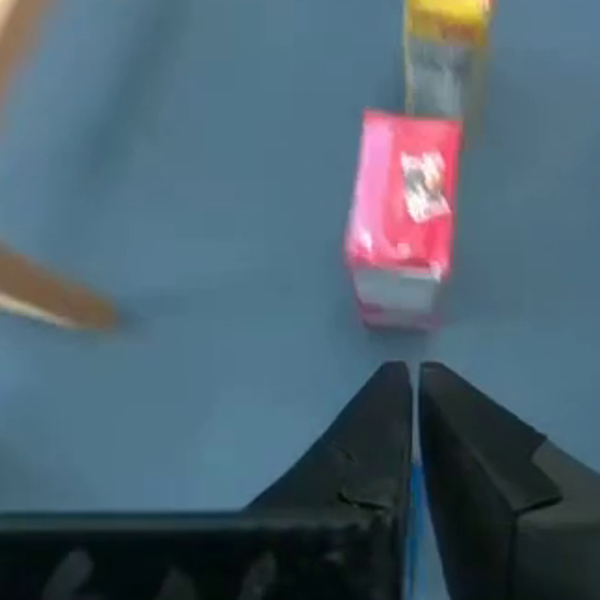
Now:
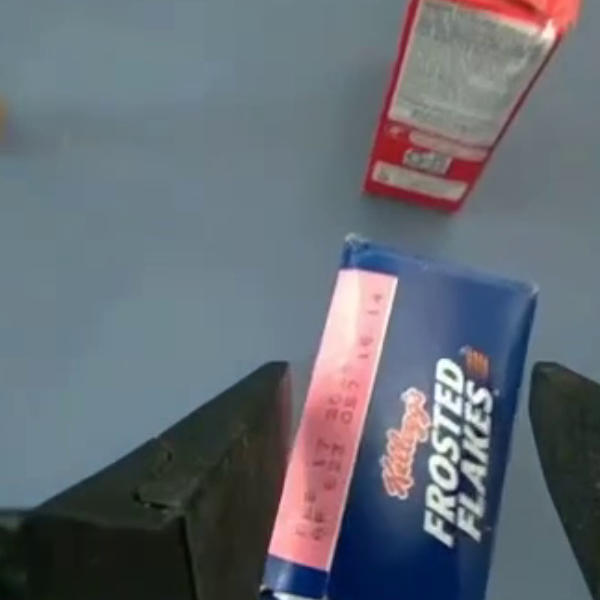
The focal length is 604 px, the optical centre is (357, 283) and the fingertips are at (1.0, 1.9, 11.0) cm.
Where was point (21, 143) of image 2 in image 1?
[127, 325]
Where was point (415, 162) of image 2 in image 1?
[391, 314]
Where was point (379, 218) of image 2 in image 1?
[378, 337]
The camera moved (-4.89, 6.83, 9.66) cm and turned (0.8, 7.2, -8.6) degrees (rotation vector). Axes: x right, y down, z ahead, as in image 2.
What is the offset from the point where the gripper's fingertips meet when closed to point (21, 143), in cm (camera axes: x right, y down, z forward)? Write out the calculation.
Same point in image 1: (127, 325)
Lens distortion: small
Corrected for the turn = (127, 325) rotated by (-0.8, -7.2, 8.6) degrees = (31, 293)
Shift in y = 293 - 143 = 150 px
Pixels from centre = 293 - 283 = 10 px
Depth = (focal length * move down - pixels from centre * move ahead) / shift = (604 * 6.83 - 10 * 9.66) / 150 = (4125.32 - 96.6) / 150 = 4028.72 / 150 = 26.9 cm
Right of the camera ≈ -15.2 cm
Down from the camera ≈ -6.3 cm
From the fingertips = (right, down, depth) - fingertips = (-15.2, -6.3, 26.9) - (1.0, 1.9, 11.0) = (-16.2, -8.2, 15.9) cm
Is that point where the fingertips would close? no
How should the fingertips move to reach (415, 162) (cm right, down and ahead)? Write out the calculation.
Same point in image 1: (391, 314)
Lens distortion: small
Corrected for the turn = (391, 314) rotated by (-0.8, -7.2, 8.6) degrees = (310, 322)
Shift in y = 322 - 162 = 160 px
Pixels from centre = 322 - 283 = 39 px
Depth = (focal length * move down - pixels from centre * move ahead) / shift = (604 * 6.83 - 39 * 9.66) / 160 = (4125.32 - 376.74) / 160 = 3748.58 / 160 = 23.4 cm
Right of the camera = (x - centre x) * depth / focal length = (415 - 357) * 23.4 / 604 = 2.2 cm
Down from the camera = (y - centre y) * depth / focal length = (162 - 283) * 23.4 / 604 = -4.7 cm
From the fingertips = (right, down, depth) - fingertips = (2.2, -4.7, 23.4) - (1.0, 1.9, 11.0) = (1.2, -6.6, 12.4) cm
Is that point where the fingertips would close? no
